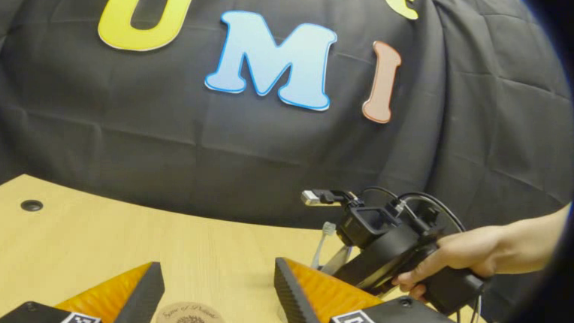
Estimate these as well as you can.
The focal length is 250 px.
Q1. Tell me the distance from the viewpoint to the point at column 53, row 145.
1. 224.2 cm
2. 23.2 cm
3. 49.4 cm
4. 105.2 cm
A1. 3

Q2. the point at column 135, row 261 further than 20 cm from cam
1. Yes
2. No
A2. 1

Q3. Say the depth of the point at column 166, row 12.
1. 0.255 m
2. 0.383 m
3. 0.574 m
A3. 3

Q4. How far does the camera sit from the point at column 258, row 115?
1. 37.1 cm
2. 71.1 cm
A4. 2

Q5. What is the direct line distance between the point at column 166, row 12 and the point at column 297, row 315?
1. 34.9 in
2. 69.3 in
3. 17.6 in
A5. 1

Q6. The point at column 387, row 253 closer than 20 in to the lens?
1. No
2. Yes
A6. 2

